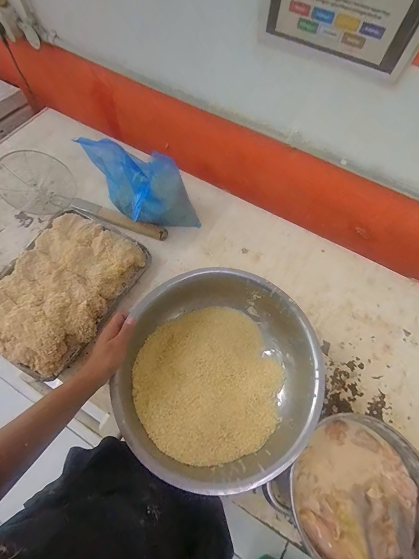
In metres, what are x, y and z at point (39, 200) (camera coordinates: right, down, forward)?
(-0.504, -0.234, 0.811)

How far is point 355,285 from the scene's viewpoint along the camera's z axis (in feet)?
2.41

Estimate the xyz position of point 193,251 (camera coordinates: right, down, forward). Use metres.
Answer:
(-0.044, -0.076, 0.750)

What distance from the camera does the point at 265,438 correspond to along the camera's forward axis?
1.741 ft

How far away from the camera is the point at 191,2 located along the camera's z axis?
0.92 m

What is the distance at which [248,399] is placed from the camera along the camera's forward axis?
0.58m

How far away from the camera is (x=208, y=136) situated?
1.16 meters

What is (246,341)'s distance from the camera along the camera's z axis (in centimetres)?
63.0

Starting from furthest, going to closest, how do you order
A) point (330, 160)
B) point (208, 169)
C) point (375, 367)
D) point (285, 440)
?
1. point (208, 169)
2. point (330, 160)
3. point (375, 367)
4. point (285, 440)

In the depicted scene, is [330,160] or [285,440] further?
[330,160]

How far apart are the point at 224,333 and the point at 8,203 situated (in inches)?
30.20

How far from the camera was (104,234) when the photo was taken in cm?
67.2

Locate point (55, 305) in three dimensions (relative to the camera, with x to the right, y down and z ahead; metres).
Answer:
(-0.328, 0.056, 0.585)

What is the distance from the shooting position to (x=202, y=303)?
0.63 m

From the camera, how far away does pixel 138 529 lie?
354mm

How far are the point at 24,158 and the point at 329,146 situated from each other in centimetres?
84.9

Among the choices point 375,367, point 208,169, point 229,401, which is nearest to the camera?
point 229,401

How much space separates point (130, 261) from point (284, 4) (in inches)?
23.76

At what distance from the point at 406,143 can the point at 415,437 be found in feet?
2.12

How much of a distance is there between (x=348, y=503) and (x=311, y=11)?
2.917 ft

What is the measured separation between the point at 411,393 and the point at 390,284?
0.901 ft

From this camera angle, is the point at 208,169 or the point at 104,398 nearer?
the point at 104,398

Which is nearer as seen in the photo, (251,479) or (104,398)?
(251,479)
